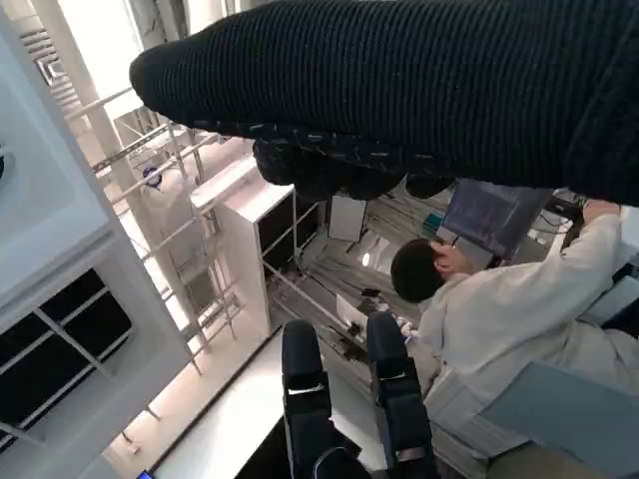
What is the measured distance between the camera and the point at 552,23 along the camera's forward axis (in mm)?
51

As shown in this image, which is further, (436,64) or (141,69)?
(141,69)

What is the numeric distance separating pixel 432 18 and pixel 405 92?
0.035ft

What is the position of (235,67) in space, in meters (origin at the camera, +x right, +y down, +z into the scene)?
(-0.015, -0.031, 0.072)

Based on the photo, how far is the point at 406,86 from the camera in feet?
0.20

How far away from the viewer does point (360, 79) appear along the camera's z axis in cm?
6.2

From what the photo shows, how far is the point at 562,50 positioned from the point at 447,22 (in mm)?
16

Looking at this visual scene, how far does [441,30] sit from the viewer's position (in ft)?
0.19

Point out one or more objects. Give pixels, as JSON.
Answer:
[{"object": "pale jacket", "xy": [499, 319]}]

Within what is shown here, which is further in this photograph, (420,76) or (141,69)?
(141,69)

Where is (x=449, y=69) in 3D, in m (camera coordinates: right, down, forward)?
(0.019, -0.024, 0.057)

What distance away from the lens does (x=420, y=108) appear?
60 mm

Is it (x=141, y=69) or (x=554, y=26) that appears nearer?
(x=554, y=26)

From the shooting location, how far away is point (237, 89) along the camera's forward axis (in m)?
0.07

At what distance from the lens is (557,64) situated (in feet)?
0.17

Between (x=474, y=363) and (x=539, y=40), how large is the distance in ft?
3.44

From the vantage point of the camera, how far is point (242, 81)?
0.07 meters
